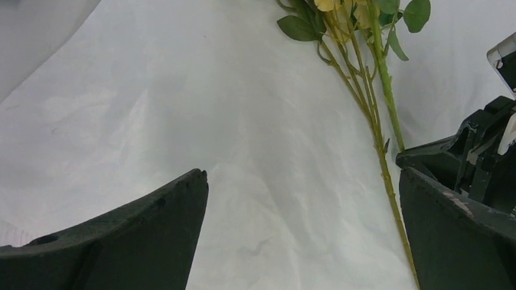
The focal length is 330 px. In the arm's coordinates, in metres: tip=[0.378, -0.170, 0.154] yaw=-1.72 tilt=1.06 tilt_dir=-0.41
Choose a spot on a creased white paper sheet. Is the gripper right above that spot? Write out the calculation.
Creased white paper sheet: pixel (177, 89)
Where the gripper would land: (231, 176)
Gap right in the picture ≈ -0.044 m
Gap up in the picture ≈ 0.067 m
Picture right, in the arm's axes = (cos(yaw), sin(yaw)) = (cos(-1.72), sin(-1.72)) = (-0.149, -0.989)
Picture up, in the arm's axes = (-sin(yaw), cos(yaw)) = (0.989, -0.149)
Move = gap right × picture right + gap up × picture up = -0.044 × (-0.149, -0.989) + 0.067 × (0.989, -0.149) = (0.073, 0.034) m
Goal = tip + move = (0.378, -0.170) + (0.073, 0.034) = (0.451, -0.136) m
Distance to move = √(0.073² + 0.034²) = 0.081 m
Lined up (within 0.02 m)? 0.081 ≥ 0.02, so no
